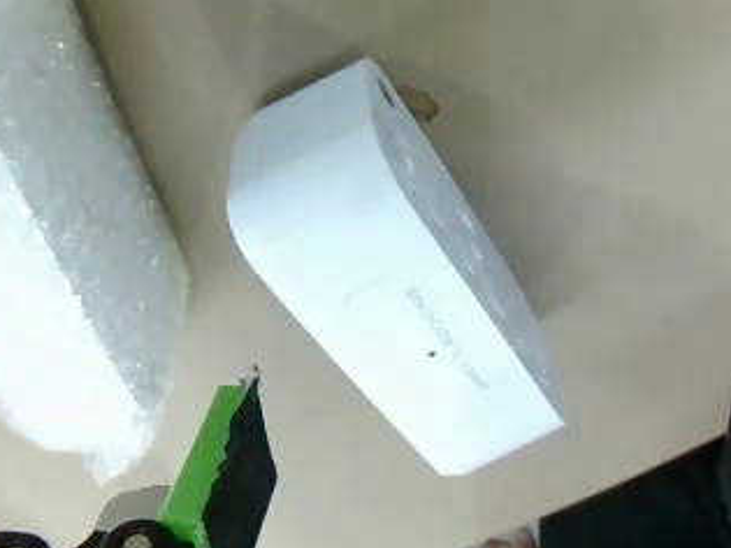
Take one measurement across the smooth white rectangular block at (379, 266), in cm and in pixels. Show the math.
True span ≈ 13.5 cm
Edges: (276, 104), (500, 454)
Span in pixels = √((500 − 276)² + (454 − 104)²) = 416 px
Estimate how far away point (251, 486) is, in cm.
12.6
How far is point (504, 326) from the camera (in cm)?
25.2
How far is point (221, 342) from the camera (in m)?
0.326
